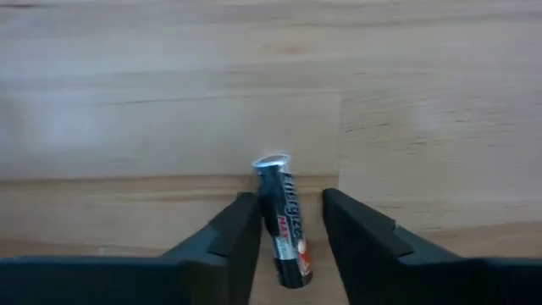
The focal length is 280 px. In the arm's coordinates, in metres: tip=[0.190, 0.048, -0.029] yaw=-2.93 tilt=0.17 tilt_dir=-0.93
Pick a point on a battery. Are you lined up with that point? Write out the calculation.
Battery: pixel (277, 194)
Spot straight below the gripper: (298, 202)
Error right in the picture ≈ -0.007 m
Error up in the picture ≈ 0.011 m
Picture right, in the arm's axes = (cos(yaw), sin(yaw)) = (cos(-2.93), sin(-2.93)) = (-0.978, -0.210)
Picture up, in the arm's axes = (-sin(yaw), cos(yaw)) = (0.210, -0.978)
Move = error right × picture right + error up × picture up = -0.007 × (-0.978, -0.210) + 0.011 × (0.210, -0.978) = (0.009, -0.009) m
Goal = tip + move = (0.190, 0.048) + (0.009, -0.009) = (0.199, 0.039) m
Length of the move = √(0.009² + (-0.009)²) = 0.013 m
Lined up (within 0.02 m)? 0.013 < 0.02, so yes
